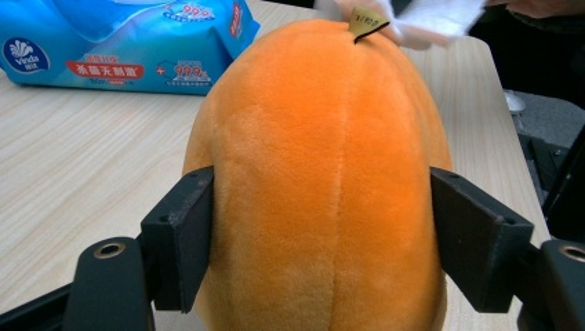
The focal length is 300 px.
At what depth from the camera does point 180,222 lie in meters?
0.06

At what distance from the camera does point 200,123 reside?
0.317ft

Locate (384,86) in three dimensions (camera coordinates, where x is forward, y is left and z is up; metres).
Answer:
(0.082, -0.025, 0.022)

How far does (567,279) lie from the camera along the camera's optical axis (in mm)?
54

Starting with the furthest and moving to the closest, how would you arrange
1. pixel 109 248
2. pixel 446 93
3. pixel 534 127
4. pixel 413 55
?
pixel 534 127
pixel 413 55
pixel 446 93
pixel 109 248

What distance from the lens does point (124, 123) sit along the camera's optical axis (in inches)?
9.31

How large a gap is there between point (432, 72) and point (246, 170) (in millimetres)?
310

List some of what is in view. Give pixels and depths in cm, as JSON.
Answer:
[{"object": "plush", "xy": [324, 171], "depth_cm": 7.3}, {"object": "packet", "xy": [131, 42], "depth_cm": 22.9}]

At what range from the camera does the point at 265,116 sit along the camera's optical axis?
0.257 feet

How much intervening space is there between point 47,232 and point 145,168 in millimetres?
63

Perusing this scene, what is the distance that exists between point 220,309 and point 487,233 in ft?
0.22

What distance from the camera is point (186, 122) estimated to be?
0.24 meters

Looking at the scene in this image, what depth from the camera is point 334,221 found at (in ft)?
0.23

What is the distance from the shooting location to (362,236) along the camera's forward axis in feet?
0.23

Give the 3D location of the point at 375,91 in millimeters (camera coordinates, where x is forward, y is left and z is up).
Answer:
(80, -22, 20)

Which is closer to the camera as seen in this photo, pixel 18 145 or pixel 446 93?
pixel 18 145

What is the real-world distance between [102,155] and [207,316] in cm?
17.7

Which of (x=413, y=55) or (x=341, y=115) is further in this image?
(x=413, y=55)
